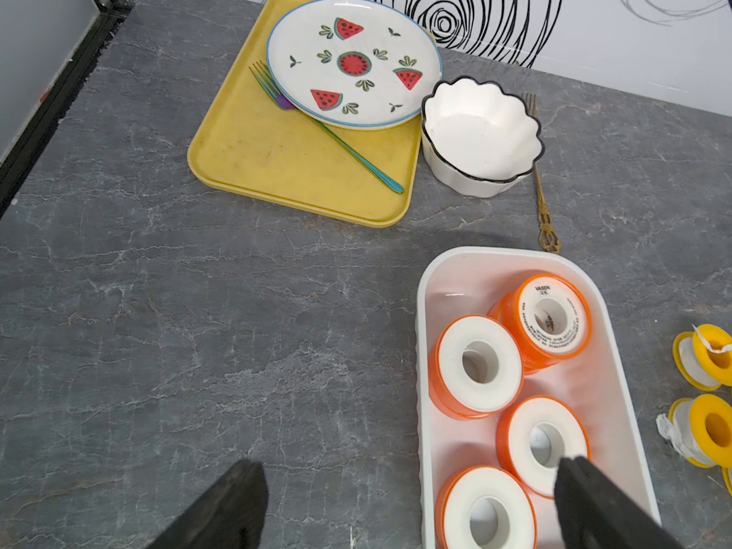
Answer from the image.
Between the labelled orange spool @ (545, 315) and the gold fork @ (549, 240), the object the gripper's fingertips would have to travel a shorter distance to reach is the labelled orange spool.
Carrying the teal fork @ (257, 69) to the gold fork @ (549, 240) means a horizontal move to the right in the frame.
Sliding the labelled orange spool @ (545, 315) over to the teal fork @ (257, 69) would move it in the image in this vertical direction: up.
